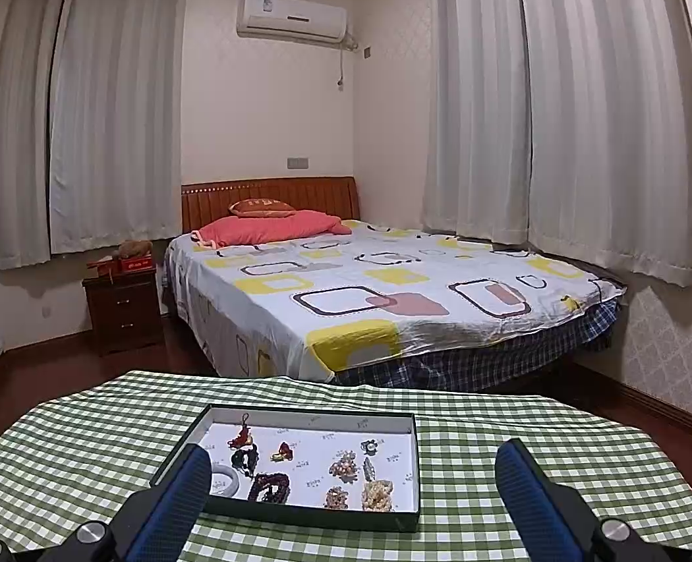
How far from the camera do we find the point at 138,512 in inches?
2.90

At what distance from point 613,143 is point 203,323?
1841mm

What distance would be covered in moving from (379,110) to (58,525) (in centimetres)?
297.9

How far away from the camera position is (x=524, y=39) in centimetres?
161.0

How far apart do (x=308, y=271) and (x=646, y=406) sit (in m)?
1.525

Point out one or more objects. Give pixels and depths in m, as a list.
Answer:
- shallow dark-rimmed tray (297, 513): 0.378 m
- bed (395, 285): 1.208 m

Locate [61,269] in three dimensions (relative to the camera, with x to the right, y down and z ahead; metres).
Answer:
(-1.819, -0.148, 2.135)

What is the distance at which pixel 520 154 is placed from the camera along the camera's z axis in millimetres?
1767

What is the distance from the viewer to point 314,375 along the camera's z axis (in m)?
0.783

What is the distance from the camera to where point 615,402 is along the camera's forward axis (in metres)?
1.422

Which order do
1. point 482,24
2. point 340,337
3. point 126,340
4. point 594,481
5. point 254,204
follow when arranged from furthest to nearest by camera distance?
point 254,204, point 126,340, point 482,24, point 340,337, point 594,481

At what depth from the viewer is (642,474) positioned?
41.2 centimetres

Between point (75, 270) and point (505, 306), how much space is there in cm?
245.0

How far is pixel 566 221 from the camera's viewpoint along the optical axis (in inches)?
63.18

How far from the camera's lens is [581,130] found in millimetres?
1444

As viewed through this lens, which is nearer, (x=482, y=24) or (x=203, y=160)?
(x=482, y=24)

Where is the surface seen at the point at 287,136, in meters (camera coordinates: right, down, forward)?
(-0.429, -1.087, 2.869)

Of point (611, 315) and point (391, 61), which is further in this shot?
point (391, 61)
